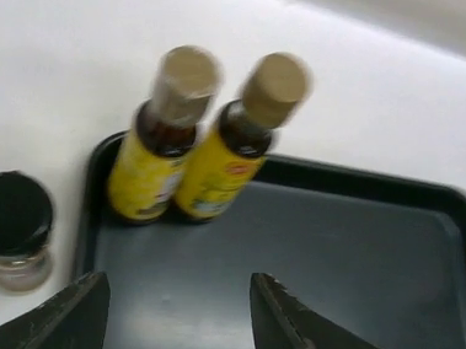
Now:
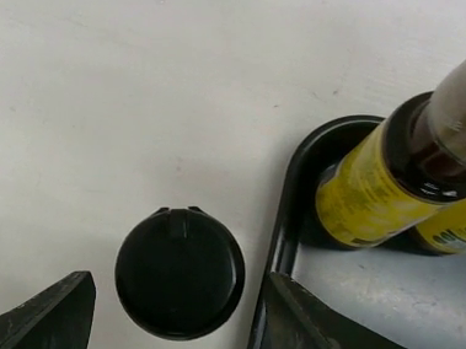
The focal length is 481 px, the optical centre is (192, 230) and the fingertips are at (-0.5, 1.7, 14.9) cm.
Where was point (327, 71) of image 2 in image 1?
[106, 105]
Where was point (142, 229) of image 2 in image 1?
out of view
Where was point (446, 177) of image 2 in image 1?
[170, 141]
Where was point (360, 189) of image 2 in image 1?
[129, 164]
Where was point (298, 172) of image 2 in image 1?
[94, 173]
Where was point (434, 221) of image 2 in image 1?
[184, 190]
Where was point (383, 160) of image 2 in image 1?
[137, 137]
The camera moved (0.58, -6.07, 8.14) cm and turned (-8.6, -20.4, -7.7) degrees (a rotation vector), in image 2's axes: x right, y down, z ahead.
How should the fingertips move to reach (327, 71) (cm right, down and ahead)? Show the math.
Same point in image 1: (106, 105)
Lens distortion: small
Corrected for the turn = (106, 105) rotated by (8.6, 20.4, 7.7) degrees = (303, 23)
Disparity in y = 23 − 71 = -48 px
Pixels from centre = 23 − 230 = -207 px
Depth = (focal length × move down − pixels from centre × move ahead) ÷ disparity = (481 × (-6.07) − (-207) × 8.14) ÷ (-48) = (-2919.67 − (-1684.98)) ÷ (-48) = -1234.69 ÷ (-48) = 25.7 cm
Right of the camera = (x − centre x) × depth ÷ focal length = (327 − 192) × 25.7 ÷ 481 = 7.2 cm
Down from the camera = (y − centre y) × depth ÷ focal length = (71 − 230) × 25.7 ÷ 481 = -8.5 cm
From the fingertips = (right, down, depth) − fingertips = (7.2, -8.5, 25.7) − (-0.5, 1.7, 14.9) = (7.7, -10.2, 10.8) cm
Between the fingers? no
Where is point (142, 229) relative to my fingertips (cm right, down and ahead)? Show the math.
Same point in image 1: out of view, so can't triangulate
Estimated depth ≈ 15.1 cm
Right of the camera = (x − centre x) × depth ÷ focal length = (142 − 192) × 15.1 ÷ 481 = -1.6 cm
Down from the camera = (y − centre y) × depth ÷ focal length = (229 − 230) × 15.1 ÷ 481 = 0.0 cm
From the fingertips = (right, down, depth) − fingertips = (-1.6, 0.0, 15.1) − (-0.5, 1.7, 14.9) = (-1.1, -1.7, 0.2) cm
Between the fingers? maybe
